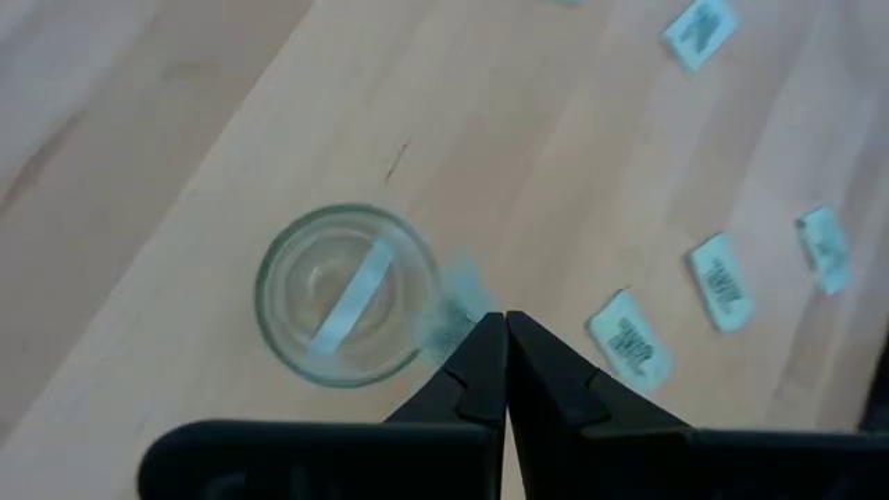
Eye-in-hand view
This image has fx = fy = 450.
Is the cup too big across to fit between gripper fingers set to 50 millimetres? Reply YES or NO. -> YES
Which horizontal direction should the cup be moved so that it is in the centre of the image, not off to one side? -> right
